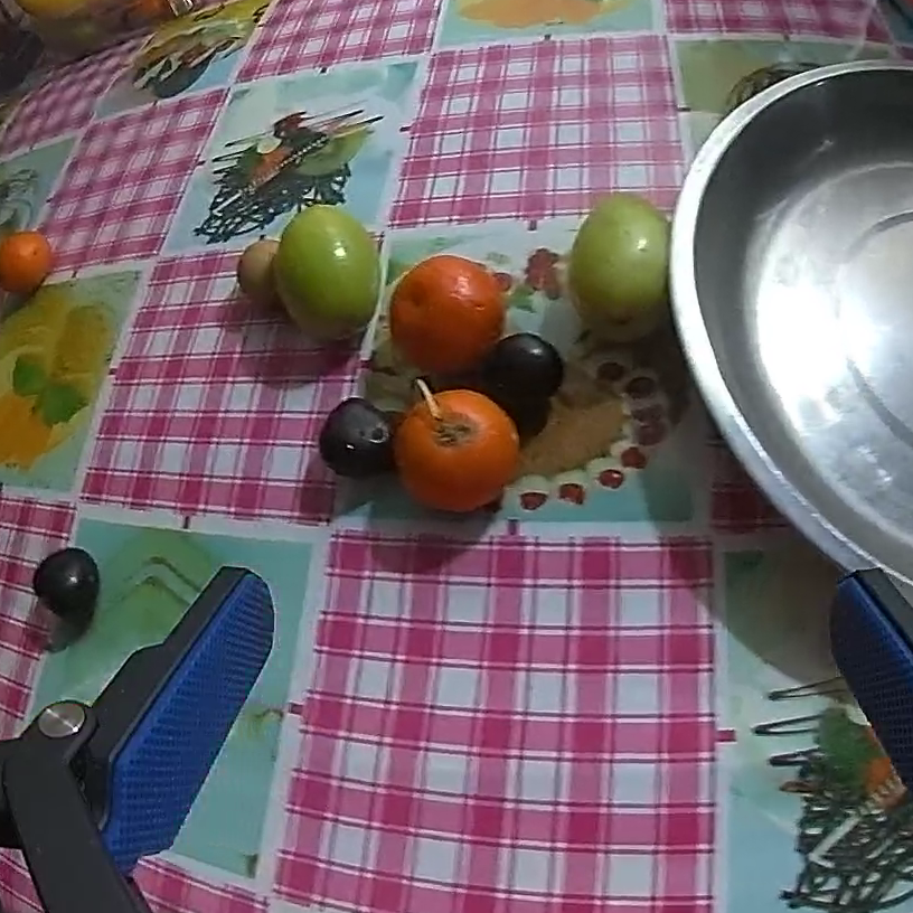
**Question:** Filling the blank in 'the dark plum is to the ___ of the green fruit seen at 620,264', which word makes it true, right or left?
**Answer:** Left

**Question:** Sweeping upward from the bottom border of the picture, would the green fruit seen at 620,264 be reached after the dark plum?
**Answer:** Yes

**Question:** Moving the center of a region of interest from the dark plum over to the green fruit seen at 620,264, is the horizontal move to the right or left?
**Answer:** Right

